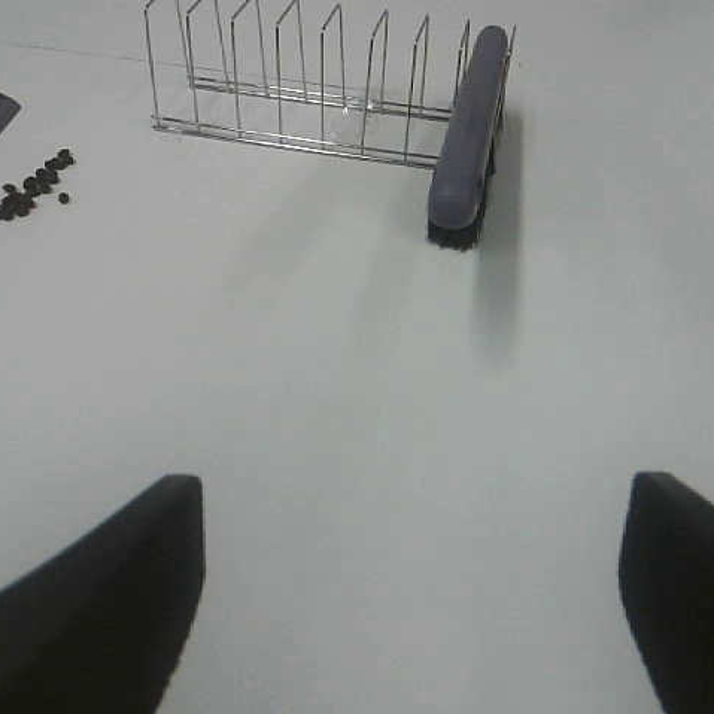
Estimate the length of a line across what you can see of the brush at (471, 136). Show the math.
Actual span ≈ 3.7 cm
Edges: (446, 131), (494, 141)
Span in the image = √((494 − 446)² + (141 − 131)²) = 49 px
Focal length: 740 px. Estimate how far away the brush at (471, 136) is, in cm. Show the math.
Depth = focal length × actual span / span in the image = 740 × 3.7 / 49 = 55.9 cm
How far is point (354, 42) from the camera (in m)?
0.811
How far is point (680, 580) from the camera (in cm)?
10.0
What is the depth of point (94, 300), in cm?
50.0
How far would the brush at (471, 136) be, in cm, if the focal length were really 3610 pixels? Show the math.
Depth = focal length × actual span / span in the image = 3610 × 3.7 / 49 = 272.6 cm
